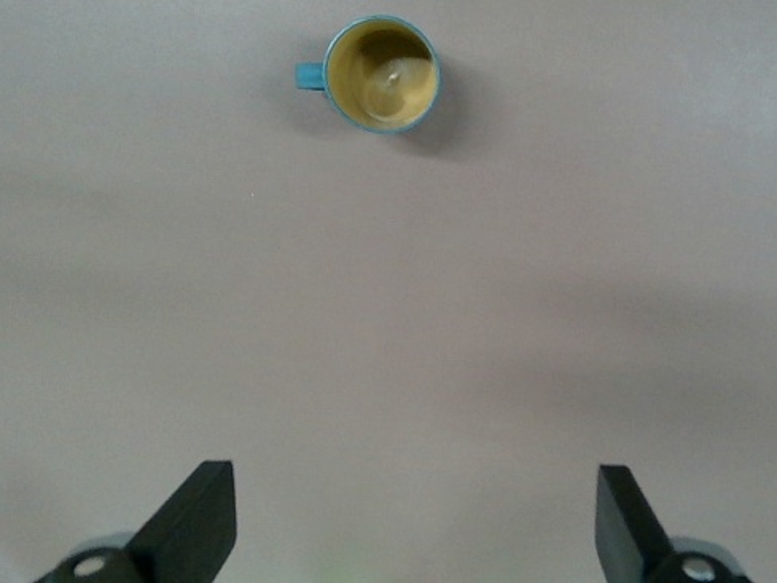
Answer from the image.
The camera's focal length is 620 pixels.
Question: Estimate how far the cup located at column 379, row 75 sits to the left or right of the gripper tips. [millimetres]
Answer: For the cup located at column 379, row 75: 56 mm to the left.

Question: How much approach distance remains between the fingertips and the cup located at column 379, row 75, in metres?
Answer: About 0.385 m.

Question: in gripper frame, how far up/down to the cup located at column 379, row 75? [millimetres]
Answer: For the arm to point straight at the cup located at column 379, row 75, its up/down shift in gripper coordinates is 169 mm up.

